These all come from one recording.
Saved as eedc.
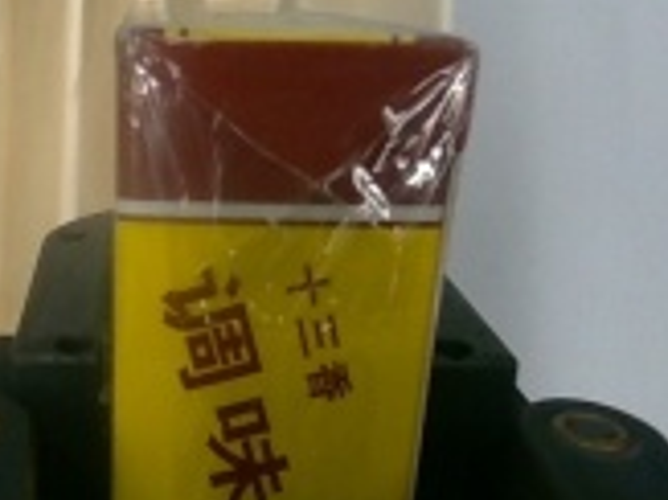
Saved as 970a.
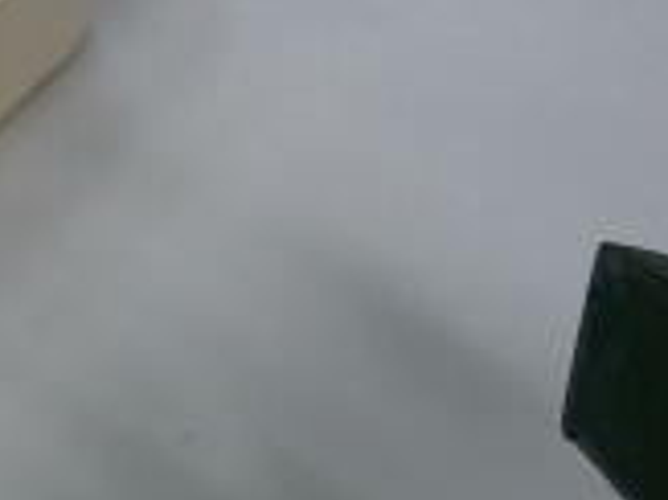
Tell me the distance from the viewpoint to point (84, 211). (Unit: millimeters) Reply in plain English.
Roughly 208 millimetres from the viewpoint.
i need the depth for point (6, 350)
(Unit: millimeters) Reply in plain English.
It's roughly 189 millimetres from the lens.
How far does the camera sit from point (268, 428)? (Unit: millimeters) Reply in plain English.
192 millimetres or so.
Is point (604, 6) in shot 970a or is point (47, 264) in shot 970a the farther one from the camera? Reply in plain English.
Probably point (604, 6) in shot 970a.
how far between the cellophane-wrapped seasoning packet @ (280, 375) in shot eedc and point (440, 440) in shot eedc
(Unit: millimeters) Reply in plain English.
I get 18 millimetres.
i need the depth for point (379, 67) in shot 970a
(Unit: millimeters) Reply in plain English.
Roughly 241 millimetres from the viewpoint.
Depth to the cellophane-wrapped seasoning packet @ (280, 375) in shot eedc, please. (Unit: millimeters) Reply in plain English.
That's 71 millimetres.
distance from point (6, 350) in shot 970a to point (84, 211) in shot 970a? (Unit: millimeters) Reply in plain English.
Just about 39 millimetres.
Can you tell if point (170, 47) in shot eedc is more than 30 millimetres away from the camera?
yep
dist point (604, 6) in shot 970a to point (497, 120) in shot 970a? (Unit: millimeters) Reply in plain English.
That's roughly 51 millimetres.
